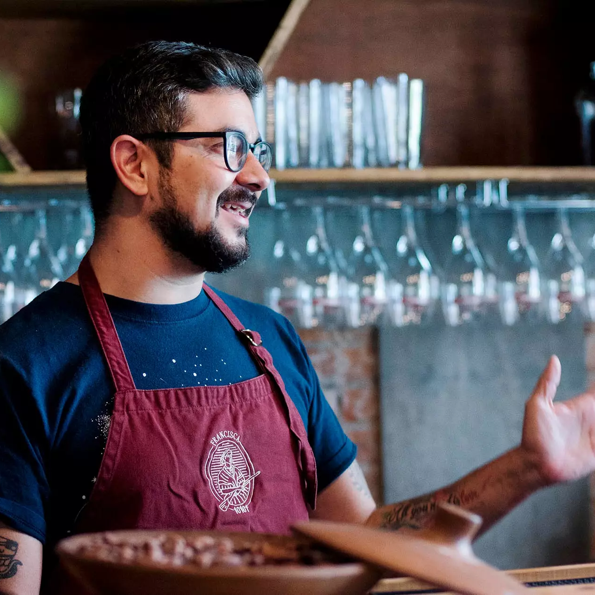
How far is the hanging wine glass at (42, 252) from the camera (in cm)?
232.6
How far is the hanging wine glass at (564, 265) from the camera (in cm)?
246.9
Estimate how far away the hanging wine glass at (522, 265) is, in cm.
244.7
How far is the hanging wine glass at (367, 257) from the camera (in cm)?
239.8
